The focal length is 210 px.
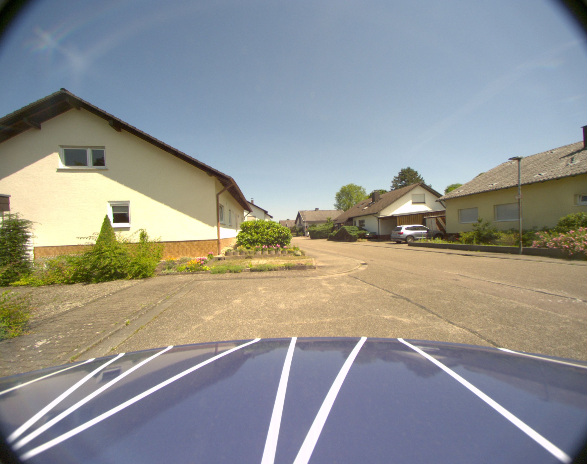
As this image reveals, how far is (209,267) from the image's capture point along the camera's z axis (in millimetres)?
9110

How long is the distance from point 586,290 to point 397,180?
58.0m

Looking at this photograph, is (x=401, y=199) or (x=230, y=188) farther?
(x=401, y=199)

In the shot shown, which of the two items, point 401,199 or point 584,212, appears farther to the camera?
point 401,199

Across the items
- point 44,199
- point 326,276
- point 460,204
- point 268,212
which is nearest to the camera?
point 326,276

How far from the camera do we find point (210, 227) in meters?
10.6

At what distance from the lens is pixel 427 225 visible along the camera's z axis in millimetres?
21899

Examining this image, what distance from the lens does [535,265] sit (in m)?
8.72

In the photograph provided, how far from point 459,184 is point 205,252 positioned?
267 ft

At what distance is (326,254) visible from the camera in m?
15.4

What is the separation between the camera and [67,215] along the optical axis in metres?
9.73

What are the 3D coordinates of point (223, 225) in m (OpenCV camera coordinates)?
(-4.44, -0.54, 12.89)

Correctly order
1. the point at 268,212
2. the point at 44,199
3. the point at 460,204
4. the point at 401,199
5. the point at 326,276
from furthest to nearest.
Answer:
1. the point at 268,212
2. the point at 401,199
3. the point at 460,204
4. the point at 44,199
5. the point at 326,276

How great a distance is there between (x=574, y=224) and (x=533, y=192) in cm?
471

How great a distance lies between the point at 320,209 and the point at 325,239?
25.1 m

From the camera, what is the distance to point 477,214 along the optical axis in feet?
54.1

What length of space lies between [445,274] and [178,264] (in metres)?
11.2

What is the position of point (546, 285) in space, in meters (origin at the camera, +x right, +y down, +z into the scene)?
(7.30, 1.47, 5.97)

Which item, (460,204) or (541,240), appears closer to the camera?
(541,240)

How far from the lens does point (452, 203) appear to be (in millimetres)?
18379

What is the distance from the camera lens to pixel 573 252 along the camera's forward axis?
8.38 meters

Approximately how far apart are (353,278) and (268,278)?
125 inches

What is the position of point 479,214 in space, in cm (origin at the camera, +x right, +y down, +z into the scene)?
(1445, -157, 1611)
